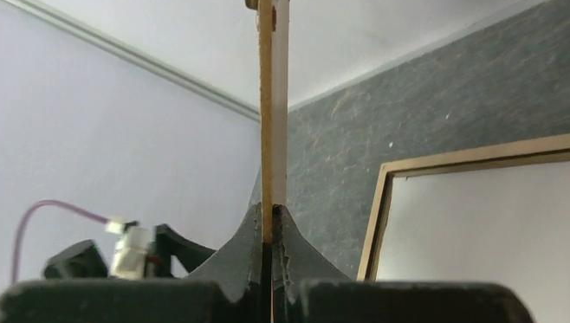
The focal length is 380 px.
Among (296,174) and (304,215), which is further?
(296,174)

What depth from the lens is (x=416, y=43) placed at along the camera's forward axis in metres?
0.61

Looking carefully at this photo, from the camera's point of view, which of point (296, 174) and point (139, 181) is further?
point (139, 181)

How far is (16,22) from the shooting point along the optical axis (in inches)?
31.58

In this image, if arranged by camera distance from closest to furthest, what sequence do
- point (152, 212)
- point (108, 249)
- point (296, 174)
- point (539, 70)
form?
point (539, 70) → point (296, 174) → point (108, 249) → point (152, 212)

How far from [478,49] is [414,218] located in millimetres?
240

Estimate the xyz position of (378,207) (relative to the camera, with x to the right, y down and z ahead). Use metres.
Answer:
(0.132, 0.065, 0.534)

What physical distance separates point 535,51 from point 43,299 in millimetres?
522

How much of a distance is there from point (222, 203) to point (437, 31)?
0.66 metres

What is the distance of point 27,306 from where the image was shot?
0.03 meters

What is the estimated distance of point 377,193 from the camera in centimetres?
54.5

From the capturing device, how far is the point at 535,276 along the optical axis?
0.34 meters

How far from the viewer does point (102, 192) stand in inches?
33.79

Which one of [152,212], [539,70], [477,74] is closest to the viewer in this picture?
[539,70]

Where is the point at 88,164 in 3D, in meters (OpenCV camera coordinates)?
(-0.454, 0.006, 0.848)

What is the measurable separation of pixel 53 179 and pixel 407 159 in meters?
0.74

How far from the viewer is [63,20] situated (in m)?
0.84

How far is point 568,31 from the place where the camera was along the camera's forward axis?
41.0 centimetres

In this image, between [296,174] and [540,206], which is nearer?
[540,206]

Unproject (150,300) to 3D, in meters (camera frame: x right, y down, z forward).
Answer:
(-0.012, 0.012, 0.032)

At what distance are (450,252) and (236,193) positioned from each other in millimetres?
681

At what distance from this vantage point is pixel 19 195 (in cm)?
77.5

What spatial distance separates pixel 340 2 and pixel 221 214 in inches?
24.58
